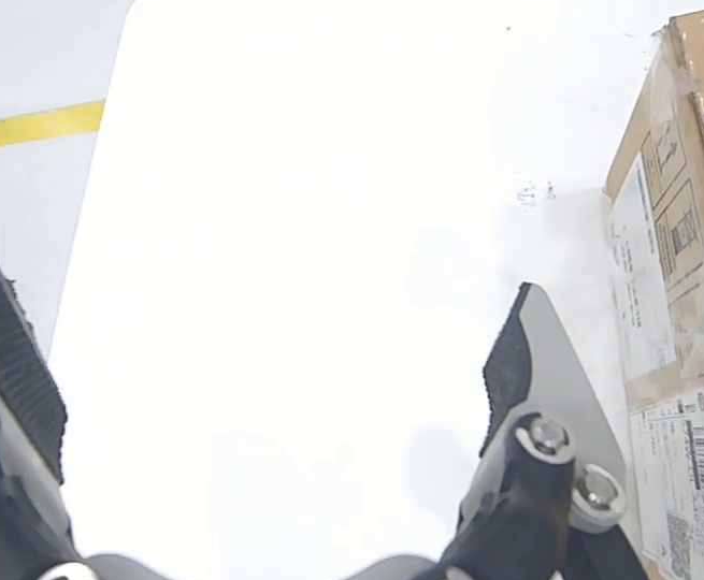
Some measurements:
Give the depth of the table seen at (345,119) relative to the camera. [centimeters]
Around 42.5 cm.
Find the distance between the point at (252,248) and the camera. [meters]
Around 0.419 m.
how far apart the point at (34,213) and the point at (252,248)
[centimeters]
Around 118.3 cm.
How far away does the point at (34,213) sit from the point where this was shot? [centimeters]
Around 128.4 cm.
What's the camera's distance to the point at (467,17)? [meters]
Around 0.420 m.
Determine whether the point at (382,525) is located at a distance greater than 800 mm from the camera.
No.
